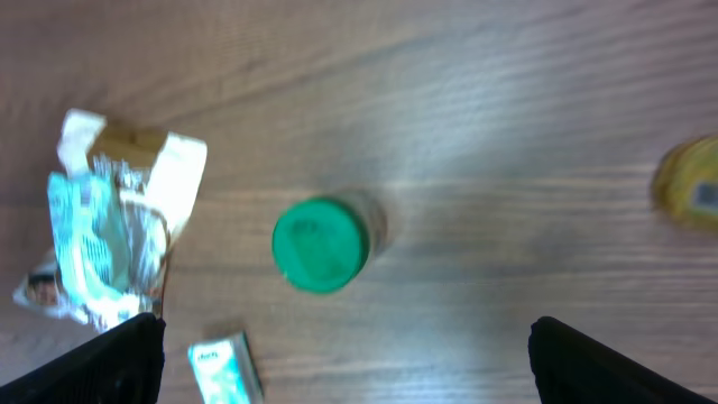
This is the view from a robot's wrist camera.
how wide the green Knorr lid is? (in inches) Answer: approximately 2.5 inches
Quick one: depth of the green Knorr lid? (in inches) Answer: approximately 9.6 inches
